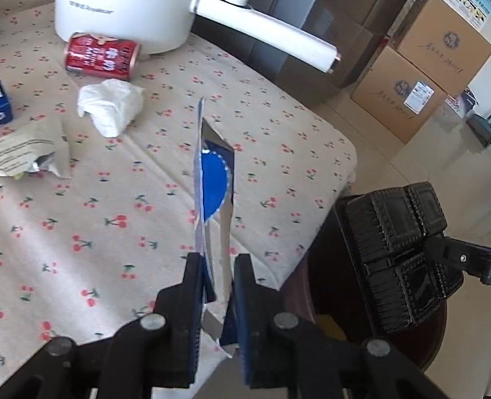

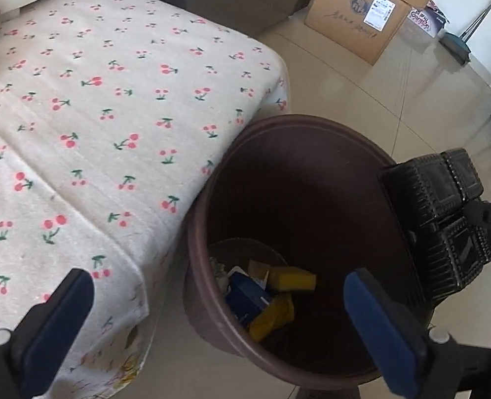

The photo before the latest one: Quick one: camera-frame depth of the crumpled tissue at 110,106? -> Looks like 25.1 cm.
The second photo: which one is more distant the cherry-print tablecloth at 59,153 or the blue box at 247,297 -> The blue box is more distant.
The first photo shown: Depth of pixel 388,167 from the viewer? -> Approximately 101.0 cm.
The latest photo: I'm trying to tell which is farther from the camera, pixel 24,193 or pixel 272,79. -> Pixel 272,79 is the more distant one.
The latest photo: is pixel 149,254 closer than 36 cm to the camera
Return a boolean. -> True
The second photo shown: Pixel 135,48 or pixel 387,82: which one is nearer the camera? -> Pixel 135,48 is closer.
